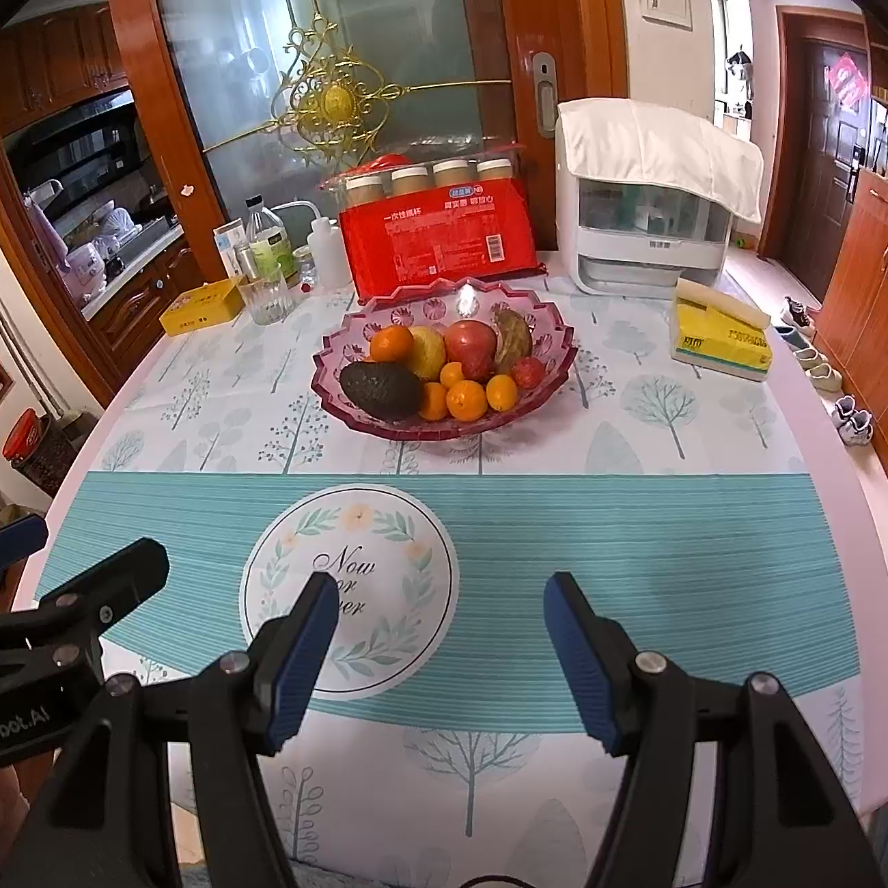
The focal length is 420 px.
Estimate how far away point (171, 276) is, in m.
1.416
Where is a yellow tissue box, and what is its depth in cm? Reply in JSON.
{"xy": [213, 303], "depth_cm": 64.4}
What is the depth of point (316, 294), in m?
0.667
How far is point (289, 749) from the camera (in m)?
0.258
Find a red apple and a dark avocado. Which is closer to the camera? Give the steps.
Red apple: at (467, 337), depth ≈ 42.7 cm
Dark avocado: at (384, 390), depth ≈ 37.5 cm
Comparison: 37.5 < 42.7
Closer to the camera: dark avocado
